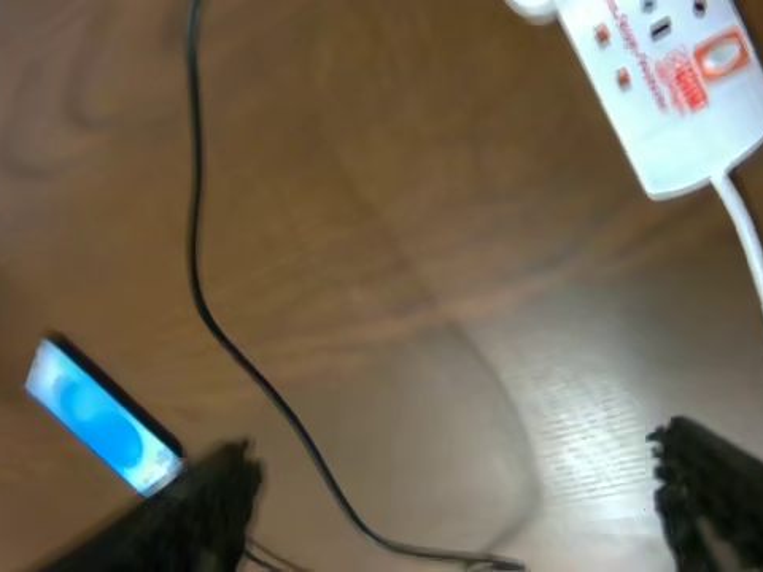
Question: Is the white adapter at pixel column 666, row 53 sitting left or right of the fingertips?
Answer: Right.

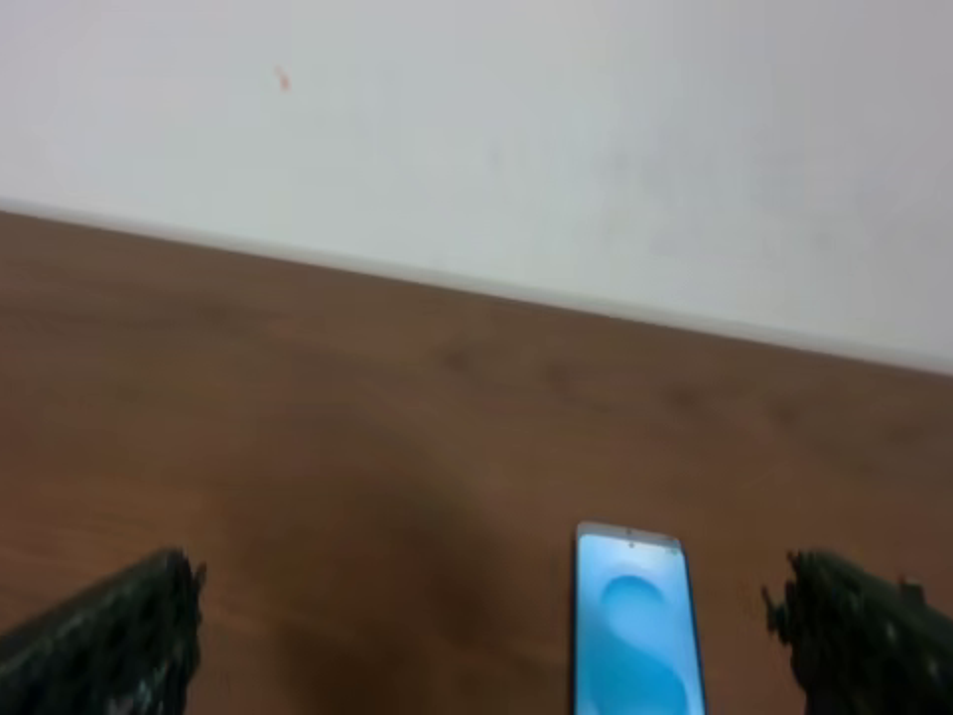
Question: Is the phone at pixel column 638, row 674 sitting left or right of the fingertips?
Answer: Right.

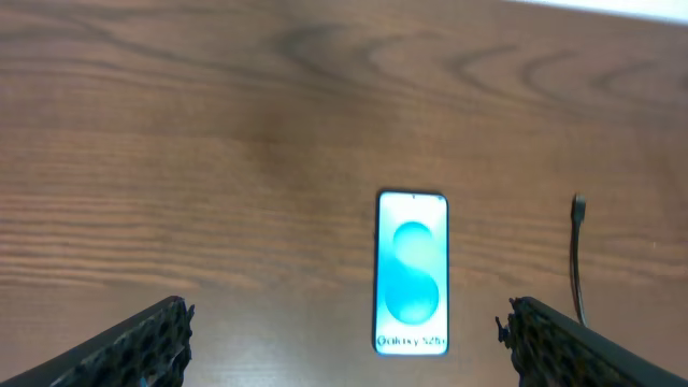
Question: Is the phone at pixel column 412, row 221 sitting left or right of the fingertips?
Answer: Right.

